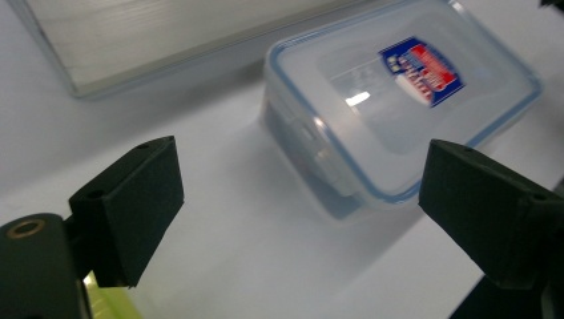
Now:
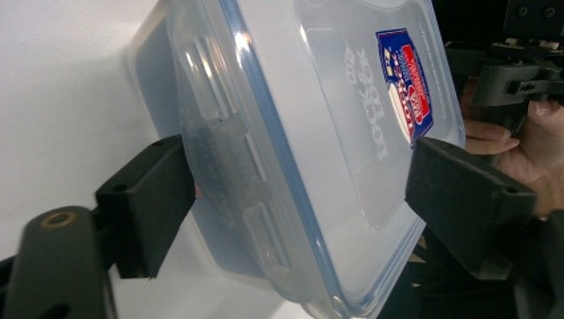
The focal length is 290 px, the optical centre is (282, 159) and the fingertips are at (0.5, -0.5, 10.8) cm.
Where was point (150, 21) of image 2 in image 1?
[264, 101]
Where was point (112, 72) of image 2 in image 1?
[255, 128]
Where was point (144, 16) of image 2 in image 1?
[263, 99]
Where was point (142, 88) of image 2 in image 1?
[269, 128]
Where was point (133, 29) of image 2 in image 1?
[259, 107]
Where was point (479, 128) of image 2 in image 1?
out of view
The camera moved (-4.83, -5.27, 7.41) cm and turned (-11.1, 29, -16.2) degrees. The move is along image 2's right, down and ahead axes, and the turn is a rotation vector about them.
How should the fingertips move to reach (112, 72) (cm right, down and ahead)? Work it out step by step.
Same point in image 1: (255, 128)
Lens distortion: small
Corrected for the turn = (255, 128) rotated by (11.1, -29, 16.2) degrees = (103, 24)
Parallax in y = 24 − 72 = -48 px
Pixels from centre = 24 − 159 = -135 px
Depth = (focal length × move down − pixels from centre × move ahead) ÷ parallax = (290 × (-5.27) − (-135) × 7.41) ÷ (-48) = (-1528.3 − (-1000.35)) ÷ (-48) = -527.95 ÷ (-48) = 11.0 cm
Right of the camera = (x − centre x) × depth ÷ focal length = (112 − 282) × 11.0 ÷ 290 = -6.4 cm
Down from the camera = (y − centre y) × depth ÷ focal length = (72 − 159) × 11.0 ÷ 290 = -3.3 cm
Offset = (right, down, depth) − fingertips = (-6.4, -3.3, 11.0) − (0.5, -0.5, 10.8) = (-6.9, -2.8, 0.2) cm
Would the fingertips close on that exact spot? no
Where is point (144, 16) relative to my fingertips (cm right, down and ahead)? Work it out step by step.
Same point in image 1: (263, 99)
Lens distortion: small
Corrected for the turn = (263, 99) rotated by (11.1, -29, 16.2) degrees = (123, -8)
Parallax in y = -8 − 16 = -24 px
Pixels from centre = -8 − 159 = -167 px
Depth = (focal length × move down − pixels from centre × move ahead) ÷ parallax = (290 × (-5.27) − (-167) × 7.41) ÷ (-24) = (-1528.3 − (-1237.47)) ÷ (-24) = -290.83 ÷ (-24) = 12.1 cm
Right of the camera = (x − centre x) × depth ÷ focal length = (144 − 282) × 12.1 ÷ 290 = -5.8 cm
Down from the camera = (y − centre y) × depth ÷ focal length = (16 − 159) × 12.1 ÷ 290 = -6.0 cm
Offset = (right, down, depth) − fingertips = (-5.8, -6.0, 12.1) − (0.5, -0.5, 10.8) = (-6.3, -5.5, 1.3) cm
Would the fingertips close on that exact spot? no
